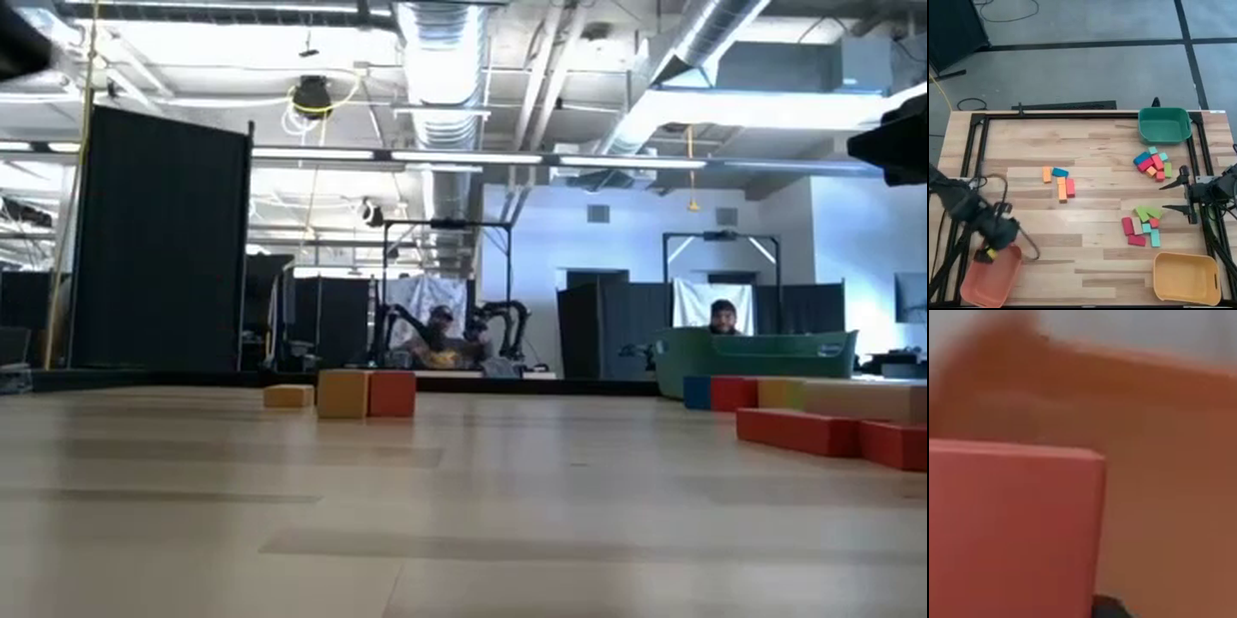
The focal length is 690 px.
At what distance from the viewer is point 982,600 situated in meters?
0.09

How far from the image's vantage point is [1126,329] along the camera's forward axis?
0.25 metres

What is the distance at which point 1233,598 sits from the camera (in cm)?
23.7

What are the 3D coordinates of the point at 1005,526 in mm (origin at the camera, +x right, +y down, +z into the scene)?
(-11, 8, 94)

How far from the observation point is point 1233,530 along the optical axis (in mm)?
233

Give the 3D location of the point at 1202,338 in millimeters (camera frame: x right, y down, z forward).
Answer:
(39, -43, 259)

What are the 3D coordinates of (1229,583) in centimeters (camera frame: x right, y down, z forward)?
(4.5, 3.9, 23.6)

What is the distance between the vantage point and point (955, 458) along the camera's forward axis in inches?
3.62

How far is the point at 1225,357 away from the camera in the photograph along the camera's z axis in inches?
10.35

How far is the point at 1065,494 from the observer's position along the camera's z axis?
9.5cm

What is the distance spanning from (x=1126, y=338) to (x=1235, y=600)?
94mm

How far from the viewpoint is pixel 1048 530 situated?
0.10m

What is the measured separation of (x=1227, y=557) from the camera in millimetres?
234

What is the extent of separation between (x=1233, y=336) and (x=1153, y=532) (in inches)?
3.26
